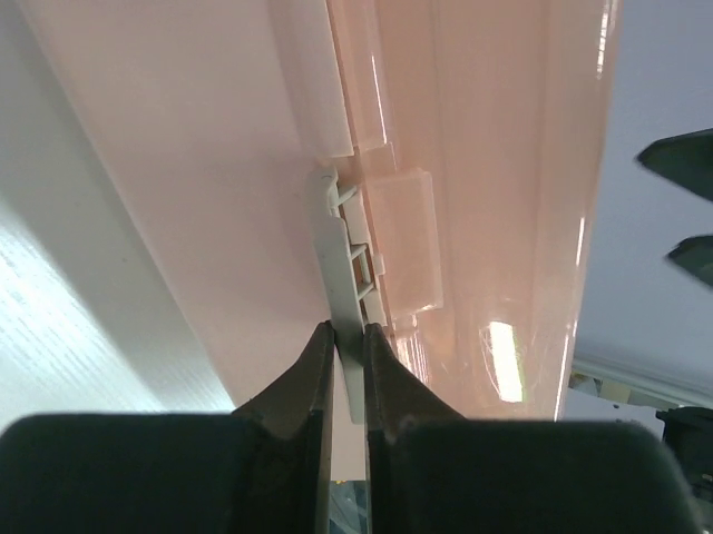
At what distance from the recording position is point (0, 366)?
255 millimetres

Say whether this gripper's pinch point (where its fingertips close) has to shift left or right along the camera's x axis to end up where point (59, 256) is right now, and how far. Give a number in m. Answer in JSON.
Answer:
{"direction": "left", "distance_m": 0.184}

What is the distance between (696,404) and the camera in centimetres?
70.6

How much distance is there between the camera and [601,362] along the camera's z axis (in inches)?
30.60

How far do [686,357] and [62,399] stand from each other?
83.0 centimetres

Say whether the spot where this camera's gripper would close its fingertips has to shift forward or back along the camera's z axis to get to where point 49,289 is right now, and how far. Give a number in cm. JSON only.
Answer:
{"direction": "forward", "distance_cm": 11.8}

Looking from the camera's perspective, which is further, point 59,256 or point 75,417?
point 59,256

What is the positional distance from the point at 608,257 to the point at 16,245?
0.715 m

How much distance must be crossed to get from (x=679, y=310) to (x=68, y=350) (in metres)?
0.767

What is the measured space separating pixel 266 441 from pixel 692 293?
2.499 ft

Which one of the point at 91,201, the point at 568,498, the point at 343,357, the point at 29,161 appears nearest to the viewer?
the point at 568,498

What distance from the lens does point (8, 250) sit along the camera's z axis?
9.70 inches

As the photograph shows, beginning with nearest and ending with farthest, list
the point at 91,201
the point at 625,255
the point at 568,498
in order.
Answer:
1. the point at 568,498
2. the point at 91,201
3. the point at 625,255

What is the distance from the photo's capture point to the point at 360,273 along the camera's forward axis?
136 mm

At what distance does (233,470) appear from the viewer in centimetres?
3.1

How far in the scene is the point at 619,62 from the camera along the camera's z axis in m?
0.513

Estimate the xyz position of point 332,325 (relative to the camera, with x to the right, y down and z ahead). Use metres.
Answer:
(-0.009, 0.016, 0.135)

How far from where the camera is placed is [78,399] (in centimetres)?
29.7

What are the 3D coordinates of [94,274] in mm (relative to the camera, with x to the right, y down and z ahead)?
(-178, 0, 287)

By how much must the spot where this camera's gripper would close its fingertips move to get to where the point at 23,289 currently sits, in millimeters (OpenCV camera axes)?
(-198, -9, 107)

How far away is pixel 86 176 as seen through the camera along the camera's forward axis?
0.886ft

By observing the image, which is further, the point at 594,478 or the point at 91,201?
the point at 91,201

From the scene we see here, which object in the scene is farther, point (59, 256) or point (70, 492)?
point (59, 256)

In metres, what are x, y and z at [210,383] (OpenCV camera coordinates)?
(-0.135, 0.099, 0.388)

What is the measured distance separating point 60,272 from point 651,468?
1.047ft

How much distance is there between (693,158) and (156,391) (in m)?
0.380

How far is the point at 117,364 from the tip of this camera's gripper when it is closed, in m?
0.244
